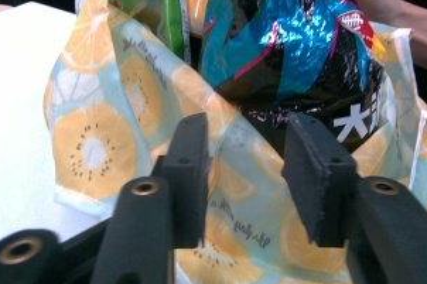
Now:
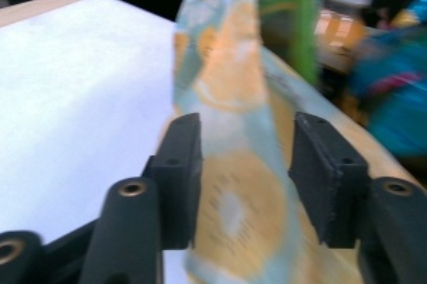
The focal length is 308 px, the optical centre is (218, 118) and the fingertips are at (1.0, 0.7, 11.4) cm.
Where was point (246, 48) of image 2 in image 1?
[100, 20]
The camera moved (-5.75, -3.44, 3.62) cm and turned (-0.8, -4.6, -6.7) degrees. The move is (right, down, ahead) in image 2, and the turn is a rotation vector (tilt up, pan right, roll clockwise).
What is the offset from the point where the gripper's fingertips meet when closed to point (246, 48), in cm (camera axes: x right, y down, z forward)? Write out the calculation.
Match in image 1: (100, 20)
Lens distortion: small
Without the rotation = (100, 20) rotated by (0.8, 4.6, 6.7) degrees = (139, 6)
Disparity in x = 139 - 246 = -107 px
Pixels from centre = 139 - 218 = -79 px
Depth = (focal length × move right - pixels from centre × move ahead) / disparity = (308 × (-5.75) - (-79) × 3.62) / (-107) = (-1771 - (-285.98)) / (-107) = -1485.02 / (-107) = 13.9 cm
Right of the camera = (x - centre x) × depth / focal length = (246 - 218) × 13.9 / 308 = 1.3 cm
Down from the camera = (y - centre y) × depth / focal length = (48 - 118) × 13.9 / 308 = -3.2 cm
Offset = (right, down, depth) - fingertips = (1.3, -3.2, 13.9) - (1.0, 0.7, 11.4) = (0.3, -3.9, 2.5) cm
Would the fingertips close on that exact spot? no
